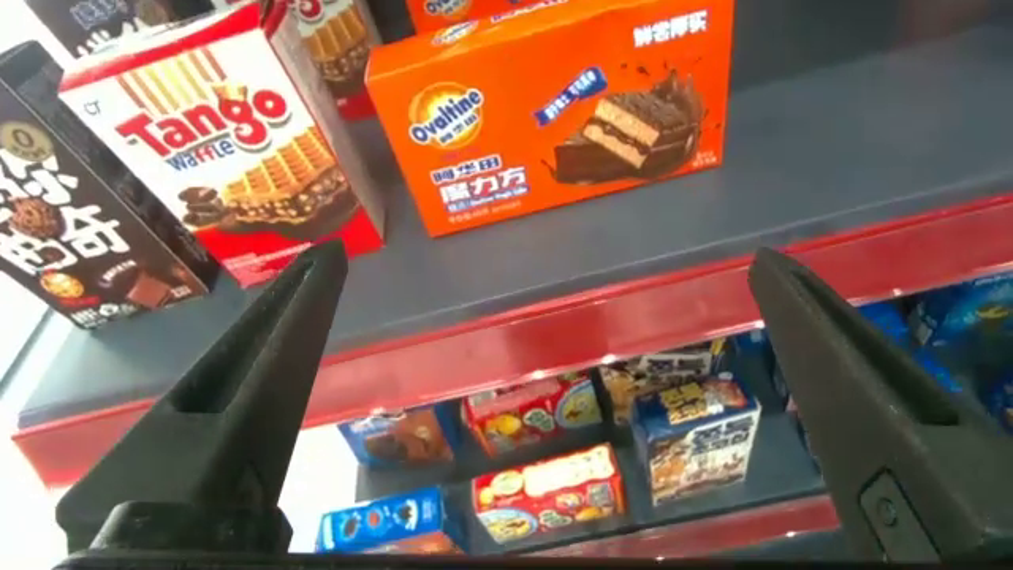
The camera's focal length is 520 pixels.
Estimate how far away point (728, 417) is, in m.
0.463
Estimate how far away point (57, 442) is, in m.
0.290
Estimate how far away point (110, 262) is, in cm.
30.0
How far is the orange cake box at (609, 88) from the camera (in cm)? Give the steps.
Physical span: about 17.1 cm
Edge pixels: (392, 143), (728, 59)
Apparent span = sqrt((728 - 392)^2 + (143 - 59)^2) = 346 px
Distance = focal length * physical span / apparent span = 520 * 17.1 / 346 = 25.7 cm
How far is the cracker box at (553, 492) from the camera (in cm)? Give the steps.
Physical span: about 15.3 cm
Edge pixels: (475, 512), (620, 476)
Apparent span = sqrt((620 - 475)^2 + (512 - 476)^2) = 149 px
Distance = focal length * physical span / apparent span = 520 * 15.3 / 149 = 53.4 cm
